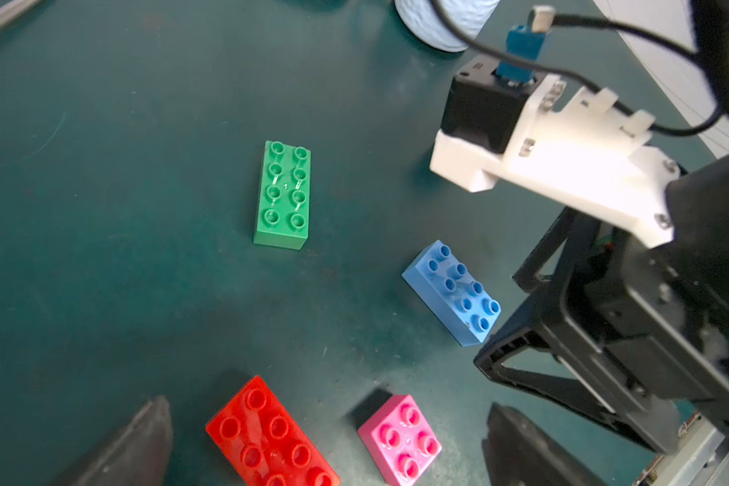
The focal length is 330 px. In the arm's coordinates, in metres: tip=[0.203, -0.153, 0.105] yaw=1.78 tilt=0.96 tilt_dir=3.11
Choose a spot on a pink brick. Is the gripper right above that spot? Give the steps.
Pink brick: pixel (397, 436)
Spot straight below the gripper: (277, 421)
Error right in the picture ≈ 0.063 m
Error up in the picture ≈ -0.007 m
Picture right, in the arm's axes = (cos(yaw), sin(yaw)) = (cos(1.78), sin(1.78)) = (-0.208, 0.978)
Picture up, in the arm's axes = (-sin(yaw), cos(yaw)) = (-0.978, -0.208)
Move = error right × picture right + error up × picture up = 0.063 × (-0.208, 0.978) + (-0.007) × (-0.978, -0.208) = (-0.006, 0.063) m
New position = tip + move = (0.203, -0.153) + (-0.006, 0.063) = (0.197, -0.090) m
Length of the move = √((-0.006)² + 0.063²) = 0.063 m
Lined up (within 0.02 m)? 0.063 ≥ 0.02, so no
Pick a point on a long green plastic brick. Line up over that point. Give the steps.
Long green plastic brick: pixel (281, 229)
Spot straight below the gripper: (277, 421)
Error right in the picture ≈ -0.004 m
Error up in the picture ≈ 0.097 m
Picture right, in the arm's axes = (cos(yaw), sin(yaw)) = (cos(1.78), sin(1.78)) = (-0.208, 0.978)
Picture up, in the arm's axes = (-sin(yaw), cos(yaw)) = (-0.978, -0.208)
Move = error right × picture right + error up × picture up = -0.004 × (-0.208, 0.978) + 0.097 × (-0.978, -0.208) = (-0.094, -0.024) m
New position = tip + move = (0.203, -0.153) + (-0.094, -0.024) = (0.109, -0.177) m
Length of the move = √((-0.094)² + (-0.024)²) = 0.097 m
Lined up before the move (within 0.02 m)? 0.097 ≥ 0.02, so no
